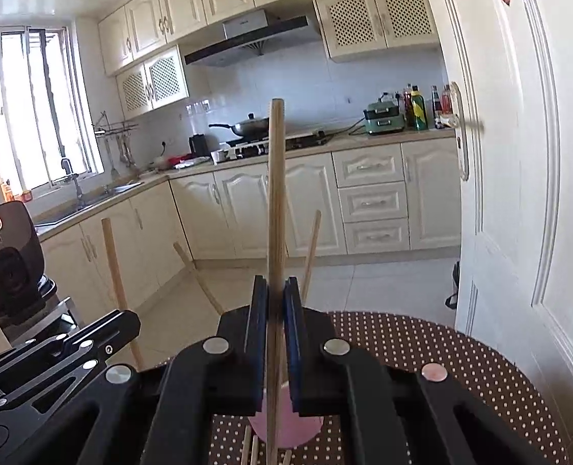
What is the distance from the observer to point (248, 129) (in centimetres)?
197.0

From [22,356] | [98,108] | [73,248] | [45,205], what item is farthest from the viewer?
[98,108]

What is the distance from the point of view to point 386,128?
1.642 metres

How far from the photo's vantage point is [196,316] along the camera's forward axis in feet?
5.567

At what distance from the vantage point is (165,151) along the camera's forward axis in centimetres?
256.8

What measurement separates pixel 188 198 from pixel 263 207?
1.802ft

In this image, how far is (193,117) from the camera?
2.360 meters

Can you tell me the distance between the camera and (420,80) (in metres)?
1.754

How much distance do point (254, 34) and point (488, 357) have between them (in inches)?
74.31

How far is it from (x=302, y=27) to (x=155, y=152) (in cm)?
174.0

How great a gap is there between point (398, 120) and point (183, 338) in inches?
65.59

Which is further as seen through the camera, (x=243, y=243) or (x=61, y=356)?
(x=243, y=243)

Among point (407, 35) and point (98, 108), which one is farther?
point (98, 108)

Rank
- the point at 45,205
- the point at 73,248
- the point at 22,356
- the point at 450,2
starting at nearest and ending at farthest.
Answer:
the point at 22,356, the point at 450,2, the point at 73,248, the point at 45,205

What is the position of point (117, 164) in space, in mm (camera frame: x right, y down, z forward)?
(-1352, -532, 2219)

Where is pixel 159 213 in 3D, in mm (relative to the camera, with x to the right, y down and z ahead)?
(-840, -115, 1965)

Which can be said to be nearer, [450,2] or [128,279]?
[450,2]

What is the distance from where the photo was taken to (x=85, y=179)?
1914 millimetres

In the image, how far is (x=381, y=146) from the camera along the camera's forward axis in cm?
157.1

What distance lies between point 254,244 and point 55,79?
2007 mm

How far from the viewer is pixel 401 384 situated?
0.227 feet

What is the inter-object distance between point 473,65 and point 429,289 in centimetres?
122.9

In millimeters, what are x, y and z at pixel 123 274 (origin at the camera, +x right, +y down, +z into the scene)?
(-943, 262, 1638)
